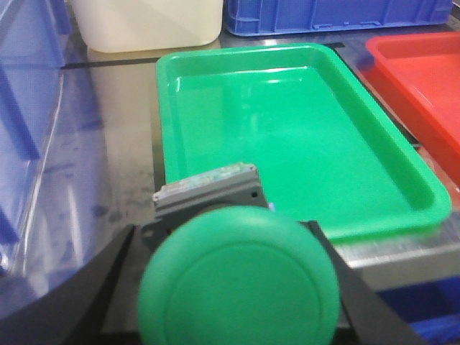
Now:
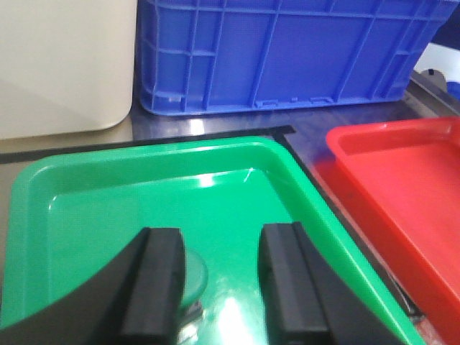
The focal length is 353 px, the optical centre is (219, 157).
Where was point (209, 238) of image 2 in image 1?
[274, 102]
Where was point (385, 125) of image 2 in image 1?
[421, 35]
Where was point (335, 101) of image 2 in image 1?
[382, 24]
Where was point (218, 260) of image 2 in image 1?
[279, 111]
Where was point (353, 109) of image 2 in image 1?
[399, 31]
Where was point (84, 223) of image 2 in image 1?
[196, 91]
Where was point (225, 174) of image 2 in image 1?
[287, 69]
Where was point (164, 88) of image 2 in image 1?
[244, 15]
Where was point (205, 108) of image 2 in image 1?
[273, 31]
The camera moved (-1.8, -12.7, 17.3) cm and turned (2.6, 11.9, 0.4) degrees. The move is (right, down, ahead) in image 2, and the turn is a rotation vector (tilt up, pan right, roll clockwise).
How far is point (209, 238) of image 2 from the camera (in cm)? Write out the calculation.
In image 1: (274, 102)
Lens distortion: small
Corrected for the turn = (274, 102) rotated by (-2.6, -11.9, -0.4) degrees = (200, 119)
Parallax in y = 119 - 238 = -119 px
Pixels from centre = 119 - 157 = -38 px
Depth = (focal length * move down - pixels from centre * move ahead) / parallax = (353 * (-12.7) - (-38) * 17.3) / (-119) = (-4483.1 - (-657.4)) / (-119) = -3825.7 / (-119) = 32.1 cm
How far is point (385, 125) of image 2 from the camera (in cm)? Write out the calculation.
In image 1: (421, 35)
Lens distortion: small
Corrected for the turn = (421, 35) rotated by (-2.6, -11.9, -0.4) degrees = (330, 61)
Parallax in y = 61 - 125 = -64 px
Pixels from centre = 61 - 157 = -96 px
Depth = (focal length * move down - pixels from centre * move ahead) / parallax = (353 * (-12.7) - (-96) * 17.3) / (-64) = (-4483.1 - (-1660.8)) / (-64) = -2822.3 / (-64) = 44.1 cm
